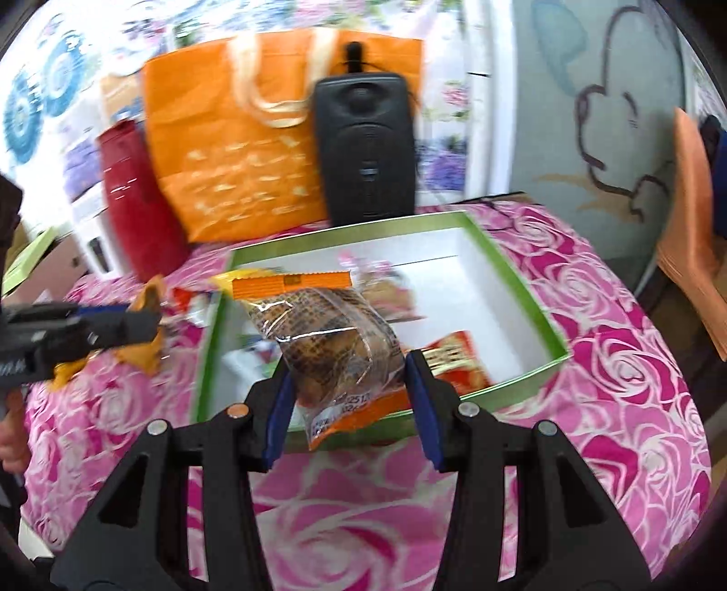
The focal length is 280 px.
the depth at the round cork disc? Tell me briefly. I can't answer that: there isn't a round cork disc in the photo.
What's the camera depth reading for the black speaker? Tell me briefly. The camera is separated from the black speaker by 11.6 inches.
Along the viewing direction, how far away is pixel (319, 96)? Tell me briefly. In camera coordinates, pixel (319, 96) has a depth of 10.3 inches.
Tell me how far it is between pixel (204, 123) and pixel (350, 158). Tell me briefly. The real-world distance between pixel (204, 123) and pixel (350, 158) is approximately 8.9 inches.
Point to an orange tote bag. (236, 149)
